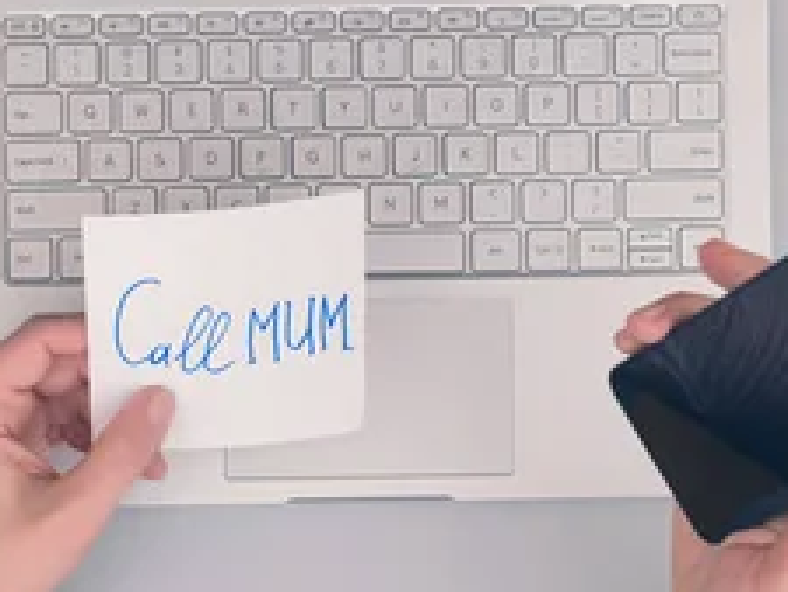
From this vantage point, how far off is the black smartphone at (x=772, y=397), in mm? 770 millimetres
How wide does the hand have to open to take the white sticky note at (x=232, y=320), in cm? 8.6 centimetres
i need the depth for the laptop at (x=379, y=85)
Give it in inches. 35.3 inches
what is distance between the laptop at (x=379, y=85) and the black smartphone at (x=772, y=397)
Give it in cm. 20.9 centimetres
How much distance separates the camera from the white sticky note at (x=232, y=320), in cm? 84.8 centimetres
